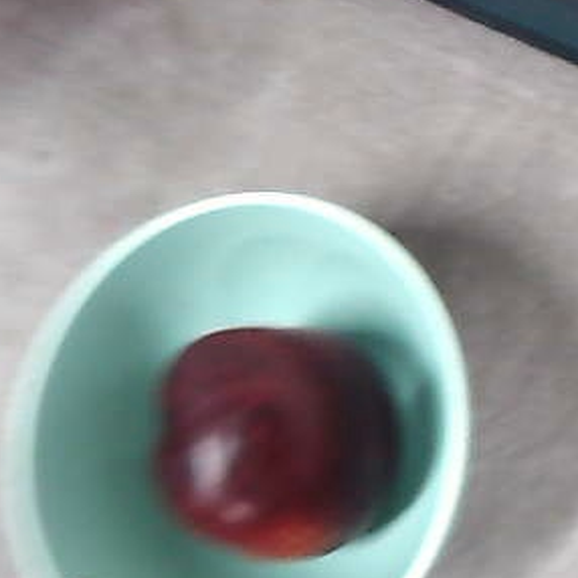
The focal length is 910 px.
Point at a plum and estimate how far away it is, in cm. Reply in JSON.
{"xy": [275, 441], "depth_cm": 21.1}
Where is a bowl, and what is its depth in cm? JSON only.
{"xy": [79, 516], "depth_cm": 25.6}
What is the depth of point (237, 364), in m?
0.219
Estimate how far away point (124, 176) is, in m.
0.312
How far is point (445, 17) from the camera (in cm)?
27.6
